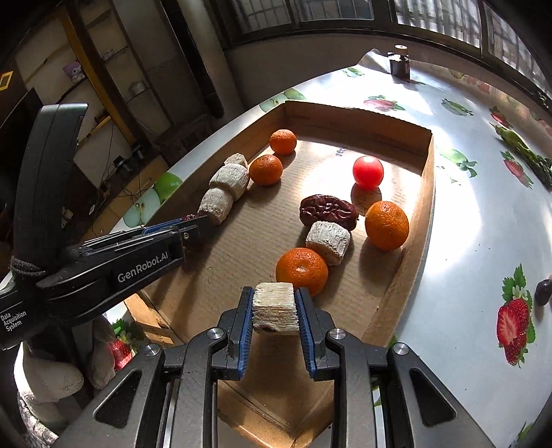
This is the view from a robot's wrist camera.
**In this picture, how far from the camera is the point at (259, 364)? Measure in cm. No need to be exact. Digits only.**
12

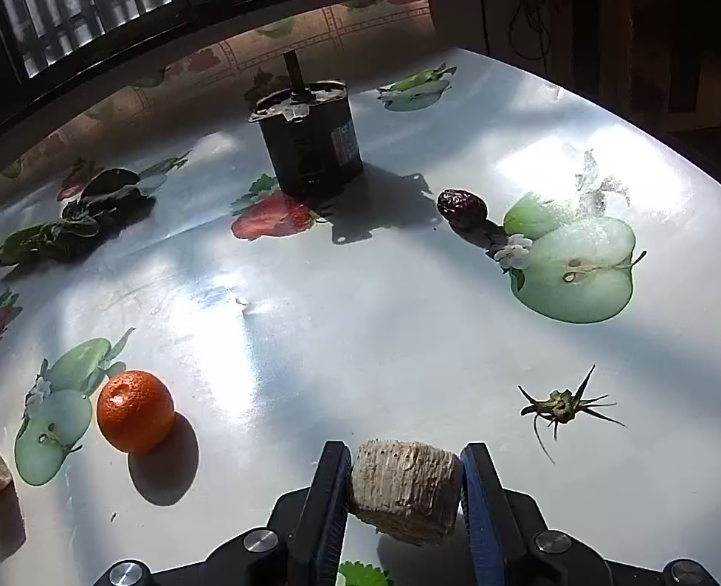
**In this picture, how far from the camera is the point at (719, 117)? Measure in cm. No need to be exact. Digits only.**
96

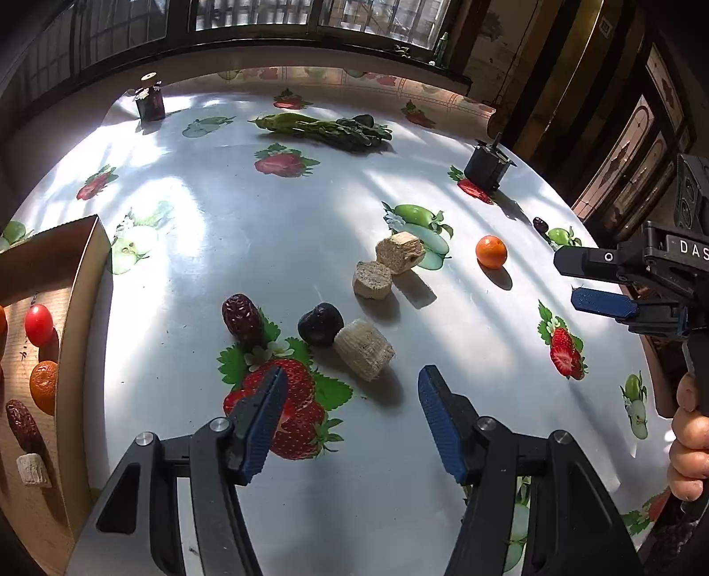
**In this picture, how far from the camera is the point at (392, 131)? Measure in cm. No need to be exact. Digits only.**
40

